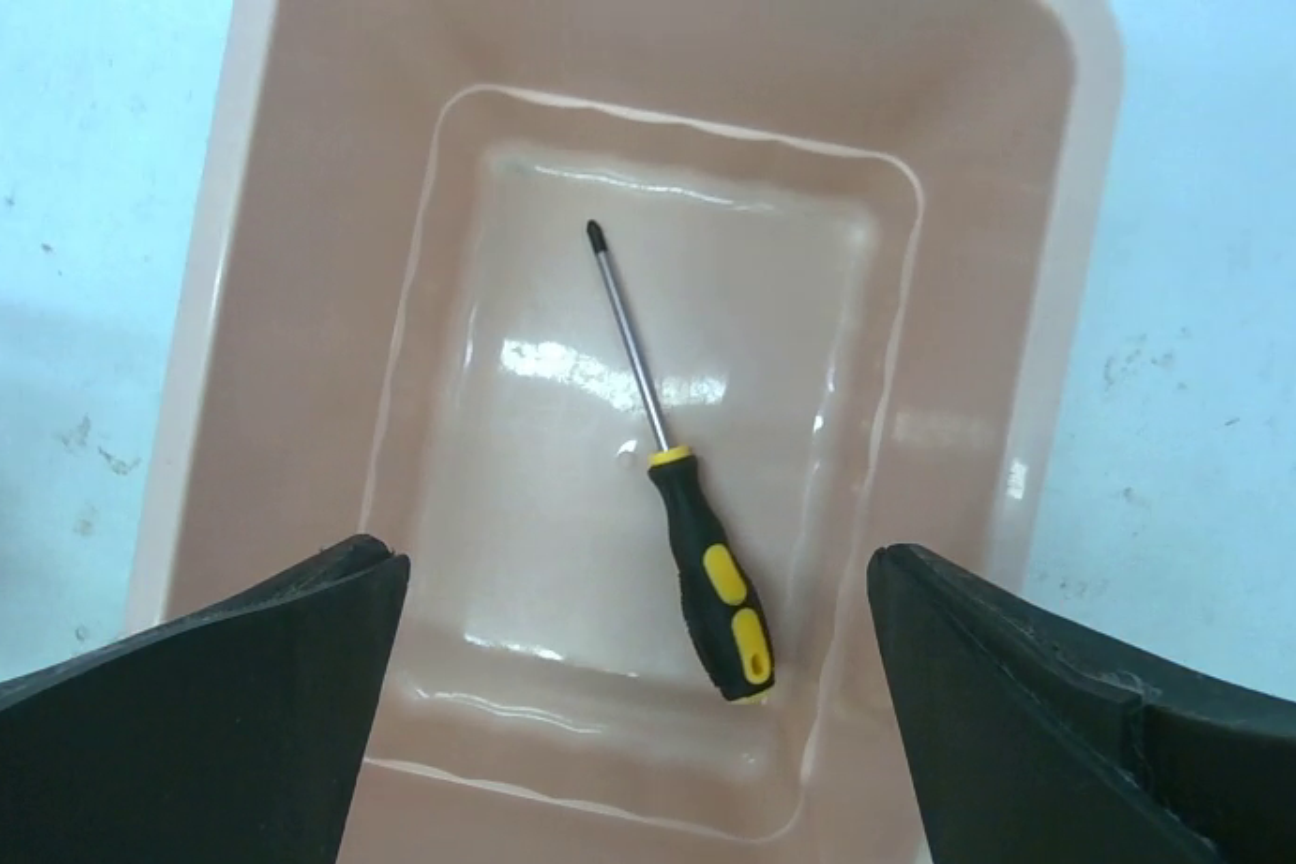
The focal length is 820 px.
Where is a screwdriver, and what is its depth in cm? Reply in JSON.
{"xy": [723, 613], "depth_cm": 30.7}
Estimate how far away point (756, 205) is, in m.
0.330
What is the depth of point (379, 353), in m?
0.294
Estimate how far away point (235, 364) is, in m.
0.211
